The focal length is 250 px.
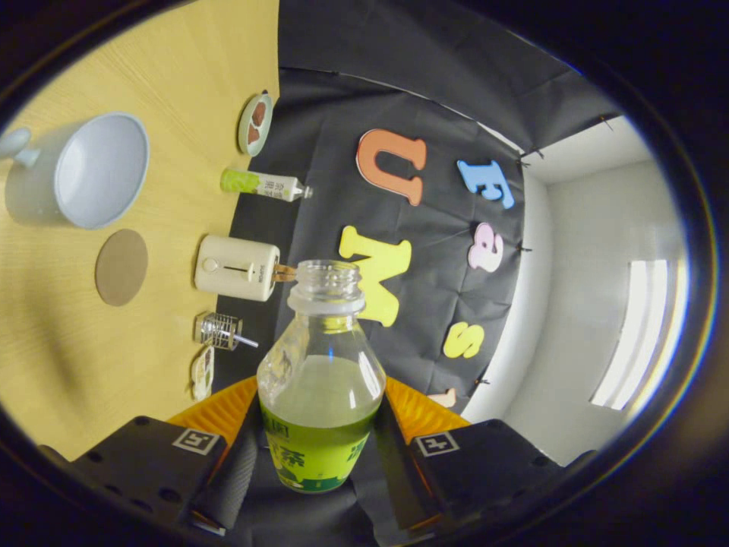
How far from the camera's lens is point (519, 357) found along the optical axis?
4.291 ft

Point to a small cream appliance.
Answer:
[237, 267]

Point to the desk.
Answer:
(58, 358)

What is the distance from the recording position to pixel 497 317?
3.602 feet

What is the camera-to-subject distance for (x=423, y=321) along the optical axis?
93.0 centimetres

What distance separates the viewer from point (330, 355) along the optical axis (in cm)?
9.9

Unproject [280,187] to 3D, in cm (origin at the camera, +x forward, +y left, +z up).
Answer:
(49.3, 18.0, 22.4)

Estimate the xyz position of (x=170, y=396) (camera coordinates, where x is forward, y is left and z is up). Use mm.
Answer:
(361, 437, -338)

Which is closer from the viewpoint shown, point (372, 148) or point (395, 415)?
point (395, 415)

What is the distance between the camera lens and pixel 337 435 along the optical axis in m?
0.090

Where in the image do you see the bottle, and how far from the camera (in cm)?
(320, 380), 9.4 cm

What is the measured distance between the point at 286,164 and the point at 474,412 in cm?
190.1

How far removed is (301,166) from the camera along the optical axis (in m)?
0.698

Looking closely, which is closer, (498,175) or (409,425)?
(409,425)

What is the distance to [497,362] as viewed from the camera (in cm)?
121.9

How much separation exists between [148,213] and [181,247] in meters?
0.149

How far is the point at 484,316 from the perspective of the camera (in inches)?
41.60

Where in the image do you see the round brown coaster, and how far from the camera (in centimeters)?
[121, 267], 21.1 centimeters

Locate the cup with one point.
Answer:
(85,171)

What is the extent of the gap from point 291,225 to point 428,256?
0.516 meters

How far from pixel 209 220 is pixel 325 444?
1.922 feet

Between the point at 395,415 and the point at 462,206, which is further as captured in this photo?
the point at 462,206
